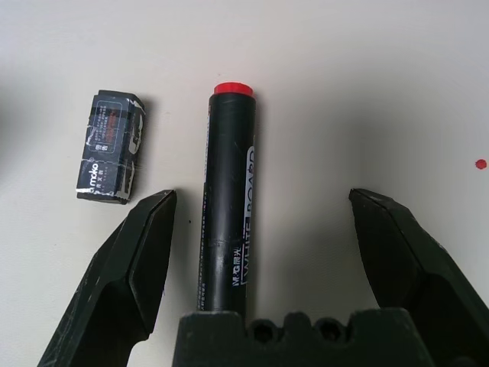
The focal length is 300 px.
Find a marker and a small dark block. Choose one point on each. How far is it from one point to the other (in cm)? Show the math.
Marker: pixel (228, 199), depth ~ 11.0 cm
Small dark block: pixel (111, 148), depth ~ 11.5 cm
Gap in the image plane ~ 4.9 cm
Depth gap = 11.5 - 11.0 = 0.5 cm
Total distance = sqrt(gap in the image plane**2 + depth gap**2) = sqrt(4.9**2 + 0.5**2) = 4.9 cm
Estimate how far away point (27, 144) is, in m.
0.128
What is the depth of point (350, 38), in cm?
13.0
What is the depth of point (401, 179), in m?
0.125
